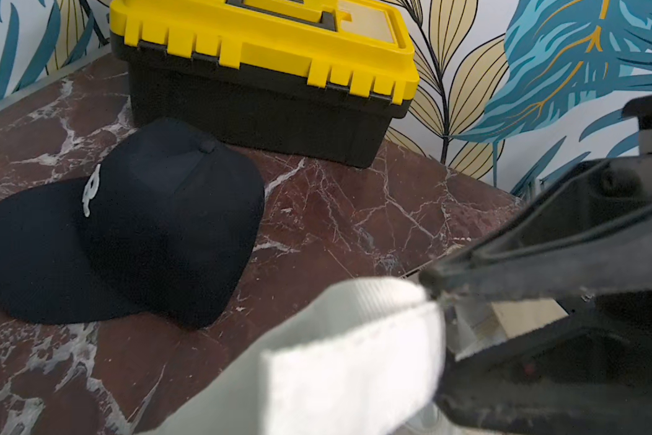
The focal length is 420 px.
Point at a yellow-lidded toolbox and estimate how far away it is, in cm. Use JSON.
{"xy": [271, 58], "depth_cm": 47.7}
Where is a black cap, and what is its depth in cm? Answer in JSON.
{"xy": [126, 241], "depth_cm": 35.2}
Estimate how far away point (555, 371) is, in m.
0.107
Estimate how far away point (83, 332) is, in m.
0.353
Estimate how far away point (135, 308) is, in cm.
37.5
